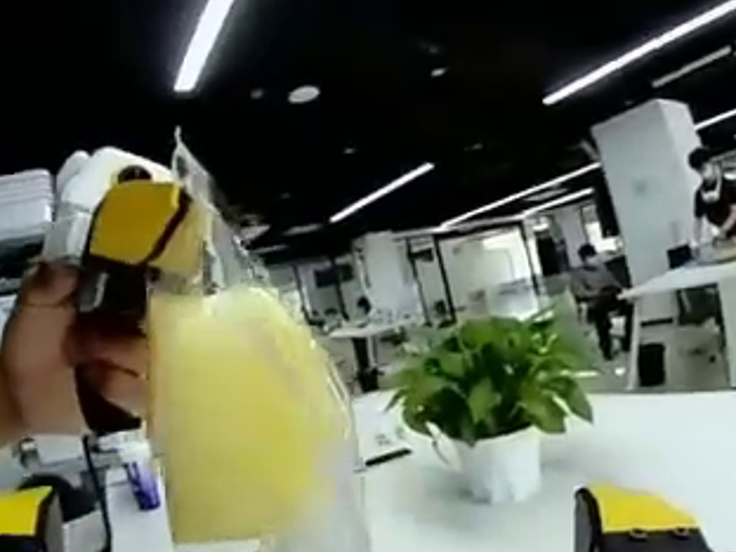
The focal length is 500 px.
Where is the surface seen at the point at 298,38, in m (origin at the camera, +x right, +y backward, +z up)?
(-0.387, -2.687, 1.406)

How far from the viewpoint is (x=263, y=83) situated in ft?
10.159

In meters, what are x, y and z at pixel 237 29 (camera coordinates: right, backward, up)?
(-0.701, -2.460, 1.381)

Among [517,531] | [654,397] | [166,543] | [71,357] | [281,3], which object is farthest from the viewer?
[281,3]

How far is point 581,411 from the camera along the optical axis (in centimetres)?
76.5

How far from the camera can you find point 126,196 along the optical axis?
0.162m

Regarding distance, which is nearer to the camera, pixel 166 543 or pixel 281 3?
pixel 166 543

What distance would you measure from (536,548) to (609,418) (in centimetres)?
51.4

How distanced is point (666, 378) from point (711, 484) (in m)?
3.262

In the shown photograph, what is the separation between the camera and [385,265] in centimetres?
586.3

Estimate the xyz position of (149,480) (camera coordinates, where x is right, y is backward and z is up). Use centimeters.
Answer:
(-53.3, -107.6, -51.1)

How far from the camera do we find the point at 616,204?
4.978 metres

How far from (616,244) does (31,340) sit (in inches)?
228.85

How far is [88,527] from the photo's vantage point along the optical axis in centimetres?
115.5

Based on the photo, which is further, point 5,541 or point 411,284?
point 411,284

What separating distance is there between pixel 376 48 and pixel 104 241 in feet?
10.309

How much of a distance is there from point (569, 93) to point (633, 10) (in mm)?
1201

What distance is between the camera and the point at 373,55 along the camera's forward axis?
3043 mm

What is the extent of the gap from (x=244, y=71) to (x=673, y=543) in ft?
10.655

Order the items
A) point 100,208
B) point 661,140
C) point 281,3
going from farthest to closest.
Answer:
point 661,140 → point 281,3 → point 100,208

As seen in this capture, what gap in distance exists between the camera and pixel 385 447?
4.046 ft

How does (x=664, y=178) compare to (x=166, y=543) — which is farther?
(x=664, y=178)

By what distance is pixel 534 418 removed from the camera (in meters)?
0.720
